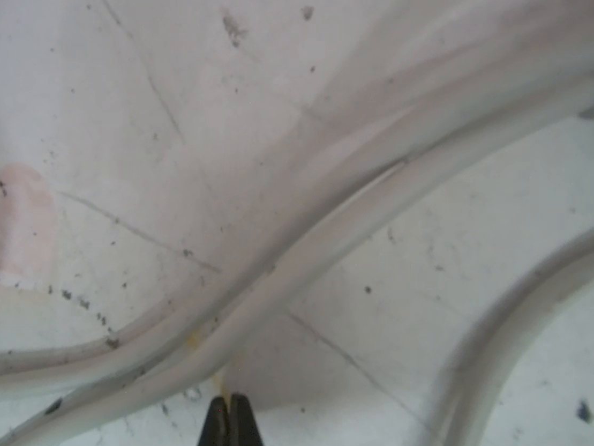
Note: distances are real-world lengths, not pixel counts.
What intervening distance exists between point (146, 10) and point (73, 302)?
0.075 meters

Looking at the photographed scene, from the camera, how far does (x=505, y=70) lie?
89 mm

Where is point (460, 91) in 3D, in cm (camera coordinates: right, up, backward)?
(3.6, 2.8, -8.9)

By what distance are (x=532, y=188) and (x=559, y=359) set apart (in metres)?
0.041

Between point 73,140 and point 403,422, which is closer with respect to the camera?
point 73,140

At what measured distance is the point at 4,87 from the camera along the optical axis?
79 millimetres

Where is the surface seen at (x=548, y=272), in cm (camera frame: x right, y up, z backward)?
(5.8, -1.1, -9.9)

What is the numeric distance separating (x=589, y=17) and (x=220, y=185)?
0.086 m

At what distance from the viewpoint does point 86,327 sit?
0.306 ft

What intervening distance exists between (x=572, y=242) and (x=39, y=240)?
0.133m

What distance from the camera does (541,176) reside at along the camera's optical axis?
0.310 feet

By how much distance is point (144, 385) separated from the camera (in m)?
0.097

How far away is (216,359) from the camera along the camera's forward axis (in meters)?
0.097

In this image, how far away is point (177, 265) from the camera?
0.302 feet

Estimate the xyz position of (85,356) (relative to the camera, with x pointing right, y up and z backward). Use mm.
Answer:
(-61, -36, -95)

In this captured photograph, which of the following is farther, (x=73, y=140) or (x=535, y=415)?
(x=535, y=415)

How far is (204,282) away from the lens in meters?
0.093

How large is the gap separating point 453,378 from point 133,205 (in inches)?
3.66

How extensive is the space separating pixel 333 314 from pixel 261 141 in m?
0.045

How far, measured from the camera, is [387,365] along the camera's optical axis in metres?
0.101
